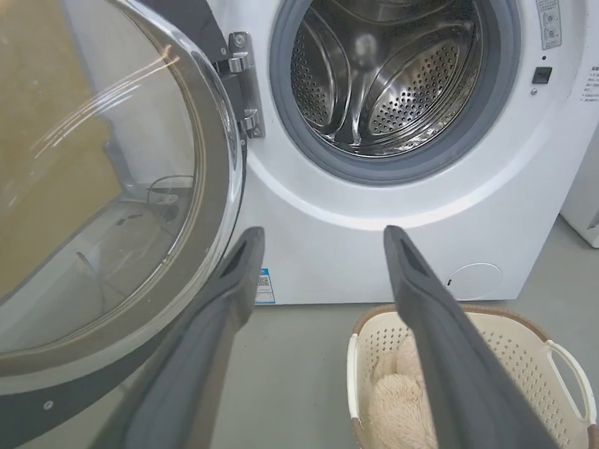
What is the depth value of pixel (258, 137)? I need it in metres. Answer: About 0.476 m
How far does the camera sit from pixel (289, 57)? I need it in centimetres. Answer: About 40.7 cm
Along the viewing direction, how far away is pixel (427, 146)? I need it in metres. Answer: About 0.471 m
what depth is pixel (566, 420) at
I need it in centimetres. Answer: About 34.7 cm
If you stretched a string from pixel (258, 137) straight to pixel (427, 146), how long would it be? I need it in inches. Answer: About 10.6 in
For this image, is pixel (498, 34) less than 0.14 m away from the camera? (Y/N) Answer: N
